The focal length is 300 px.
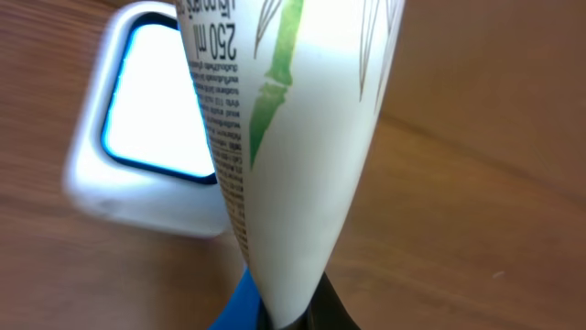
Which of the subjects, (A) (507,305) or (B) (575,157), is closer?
(A) (507,305)

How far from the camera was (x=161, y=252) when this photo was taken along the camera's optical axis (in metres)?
0.209

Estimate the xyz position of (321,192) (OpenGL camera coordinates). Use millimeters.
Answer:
(7, -6, -62)

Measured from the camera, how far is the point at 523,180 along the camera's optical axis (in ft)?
1.148

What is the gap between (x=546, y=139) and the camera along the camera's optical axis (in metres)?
0.338

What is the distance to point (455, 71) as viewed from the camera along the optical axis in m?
0.269

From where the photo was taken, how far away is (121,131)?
0.527ft

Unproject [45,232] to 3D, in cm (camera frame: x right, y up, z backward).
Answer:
(-15.9, -4.5, -19.1)

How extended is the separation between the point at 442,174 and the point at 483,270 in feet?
0.335

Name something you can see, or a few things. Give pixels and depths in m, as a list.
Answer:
- green bamboo stem [265, 112]: 0.057 m

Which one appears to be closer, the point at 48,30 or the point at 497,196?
the point at 48,30

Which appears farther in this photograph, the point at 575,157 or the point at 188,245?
the point at 575,157

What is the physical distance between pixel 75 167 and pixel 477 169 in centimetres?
36.9

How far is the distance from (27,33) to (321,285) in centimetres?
28.6

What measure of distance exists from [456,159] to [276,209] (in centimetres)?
32.3

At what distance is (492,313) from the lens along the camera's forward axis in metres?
0.281

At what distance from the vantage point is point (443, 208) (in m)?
0.300

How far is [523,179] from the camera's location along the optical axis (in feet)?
1.150
